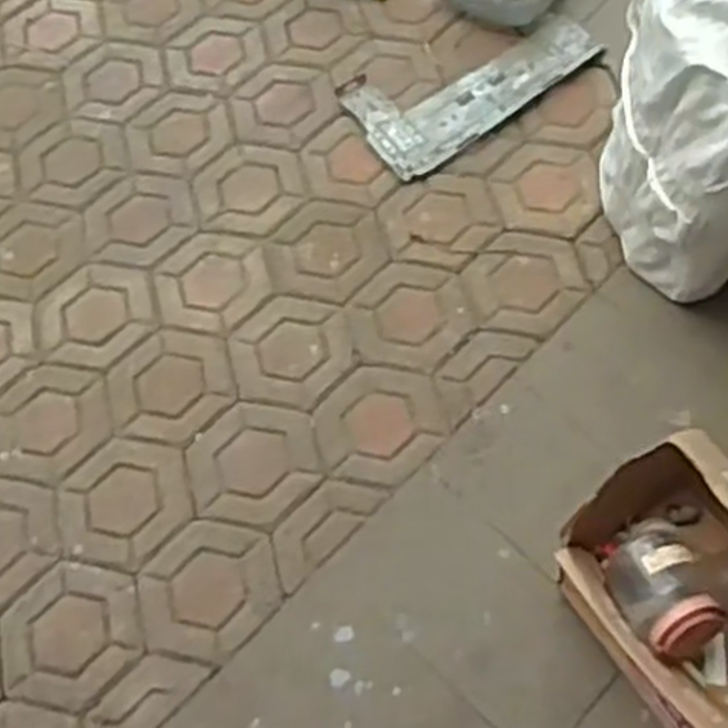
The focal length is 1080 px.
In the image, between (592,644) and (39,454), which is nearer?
(592,644)

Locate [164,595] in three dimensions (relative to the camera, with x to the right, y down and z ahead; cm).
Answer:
(-29.1, 34.0, 166.0)

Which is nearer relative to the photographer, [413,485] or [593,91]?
[413,485]

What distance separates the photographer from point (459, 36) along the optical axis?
211.3 cm

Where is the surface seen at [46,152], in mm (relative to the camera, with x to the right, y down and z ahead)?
(-608, -410, 2121)

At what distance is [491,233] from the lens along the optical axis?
1878 millimetres

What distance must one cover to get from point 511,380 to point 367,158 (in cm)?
53.4

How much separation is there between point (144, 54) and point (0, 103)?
11.80 inches

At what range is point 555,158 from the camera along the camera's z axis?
1.940 m

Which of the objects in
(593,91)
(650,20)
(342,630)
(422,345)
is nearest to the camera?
(650,20)

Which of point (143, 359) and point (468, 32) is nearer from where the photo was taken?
point (143, 359)

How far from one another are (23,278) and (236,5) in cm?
72.8

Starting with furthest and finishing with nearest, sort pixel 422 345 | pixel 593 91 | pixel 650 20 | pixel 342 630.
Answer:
pixel 593 91
pixel 422 345
pixel 342 630
pixel 650 20

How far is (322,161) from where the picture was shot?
6.614ft

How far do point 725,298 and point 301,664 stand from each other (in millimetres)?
878

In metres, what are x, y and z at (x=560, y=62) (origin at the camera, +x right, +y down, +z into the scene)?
(0.381, -0.588, 2.043)

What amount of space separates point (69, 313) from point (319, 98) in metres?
0.617

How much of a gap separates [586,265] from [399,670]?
73.8cm

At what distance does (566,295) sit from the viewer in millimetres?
1801

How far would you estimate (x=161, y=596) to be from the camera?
1.659 metres

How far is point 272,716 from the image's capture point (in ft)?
5.065

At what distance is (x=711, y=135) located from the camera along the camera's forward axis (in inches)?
52.91

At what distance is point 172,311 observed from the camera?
1.904 metres
